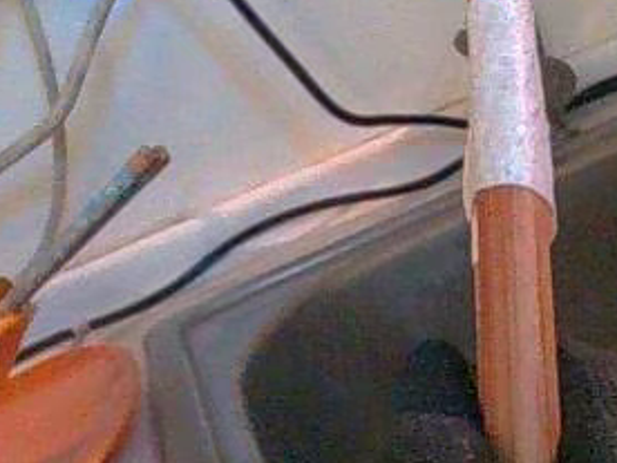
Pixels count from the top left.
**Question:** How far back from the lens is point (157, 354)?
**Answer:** That's 44.8 centimetres.

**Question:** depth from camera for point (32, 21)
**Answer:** The depth is 50.2 centimetres.

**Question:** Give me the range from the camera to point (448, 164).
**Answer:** About 56.7 centimetres.

